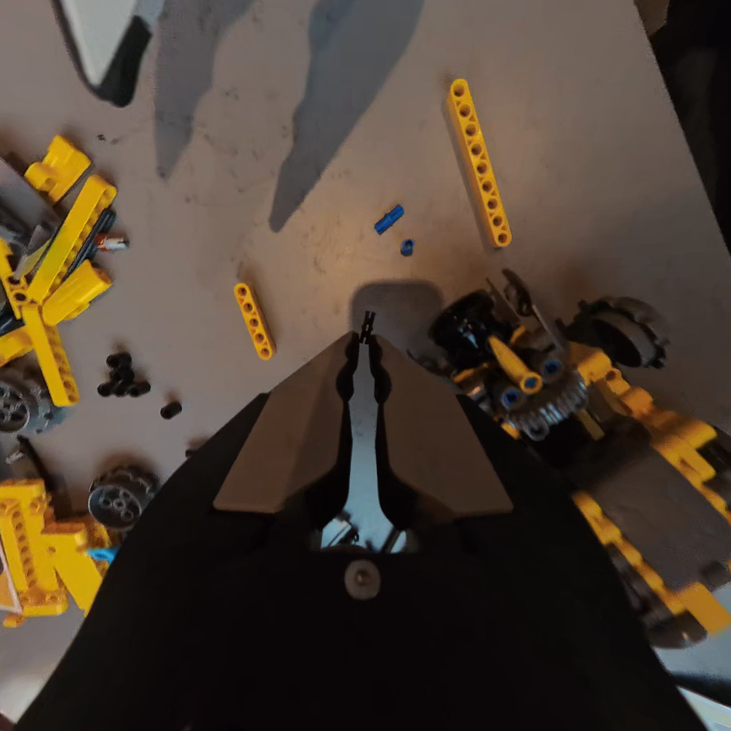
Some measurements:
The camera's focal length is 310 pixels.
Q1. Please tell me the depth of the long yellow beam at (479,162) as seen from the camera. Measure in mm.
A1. I'd estimate 139 millimeters.

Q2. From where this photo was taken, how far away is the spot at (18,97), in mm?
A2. 139 millimeters or so.

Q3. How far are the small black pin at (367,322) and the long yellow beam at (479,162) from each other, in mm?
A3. Somewhere around 88 millimeters.

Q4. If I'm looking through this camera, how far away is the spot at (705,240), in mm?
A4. It's roughly 152 millimeters from the lens.

